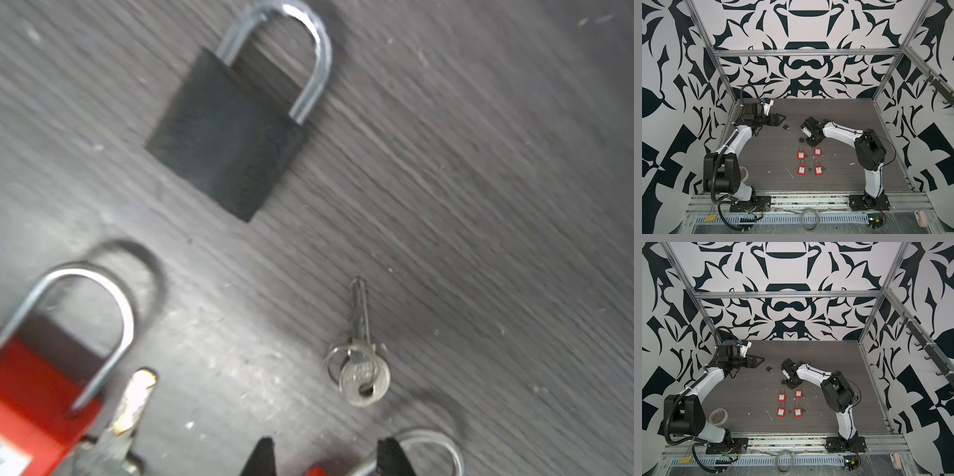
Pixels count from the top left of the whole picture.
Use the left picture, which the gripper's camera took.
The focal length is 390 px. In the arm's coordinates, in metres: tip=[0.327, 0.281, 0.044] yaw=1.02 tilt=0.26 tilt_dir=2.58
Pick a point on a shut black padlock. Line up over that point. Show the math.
Shut black padlock: pixel (233, 133)
Spot straight below the gripper: (325, 379)
Gap right in the picture ~ -0.023 m
Gap up in the picture ~ 0.072 m
Picture right, in the arm's axes = (cos(yaw), sin(yaw)) = (cos(1.02), sin(1.02)) = (0.523, 0.852)
Picture up, in the arm's axes = (-sin(yaw), cos(yaw)) = (-0.852, 0.523)
Move = gap right * picture right + gap up * picture up = -0.023 * (0.523, 0.852) + 0.072 * (-0.852, 0.523) = (-0.073, 0.018) m
New position = tip + move = (0.327, 0.281) + (-0.073, 0.018) = (0.254, 0.299) m
Length of the move = sqrt((-0.073)**2 + 0.018**2) = 0.075 m
Already lined up (within 0.02 m)? 0.075 >= 0.02, so no
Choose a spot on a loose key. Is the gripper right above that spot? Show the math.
Loose key: pixel (361, 365)
Spot straight below the gripper: (325, 379)
Gap right in the picture ~ 0.011 m
Gap up in the picture ~ 0.005 m
Picture right, in the arm's axes = (cos(yaw), sin(yaw)) = (cos(1.02), sin(1.02)) = (0.523, 0.852)
Picture up, in the arm's axes = (-sin(yaw), cos(yaw)) = (-0.852, 0.523)
Move = gap right * picture right + gap up * picture up = 0.011 * (0.523, 0.852) + 0.005 * (-0.852, 0.523) = (0.001, 0.012) m
New position = tip + move = (0.327, 0.281) + (0.001, 0.012) = (0.328, 0.293) m
Length of the move = sqrt(0.001**2 + 0.012**2) = 0.012 m
Lined up (within 0.02 m)? 0.012 < 0.02, so yes
